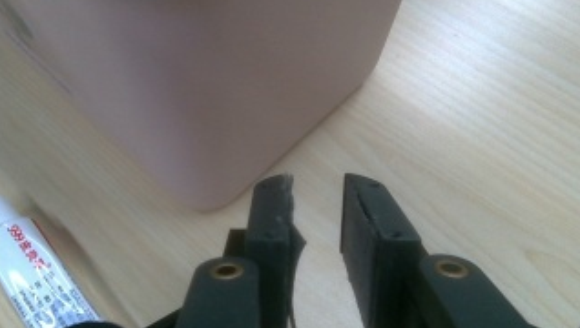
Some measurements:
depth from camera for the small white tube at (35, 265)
15.2 cm.
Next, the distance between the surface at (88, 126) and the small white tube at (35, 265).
8.0 cm.
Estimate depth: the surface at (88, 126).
20.6 cm.
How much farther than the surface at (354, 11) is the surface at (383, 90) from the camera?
7.6 cm.
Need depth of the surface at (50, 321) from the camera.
14.3 cm.
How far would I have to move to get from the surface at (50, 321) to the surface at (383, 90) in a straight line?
19.8 cm.
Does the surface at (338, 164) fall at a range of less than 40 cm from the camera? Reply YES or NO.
YES.
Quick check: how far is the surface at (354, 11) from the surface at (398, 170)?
8.5 cm.
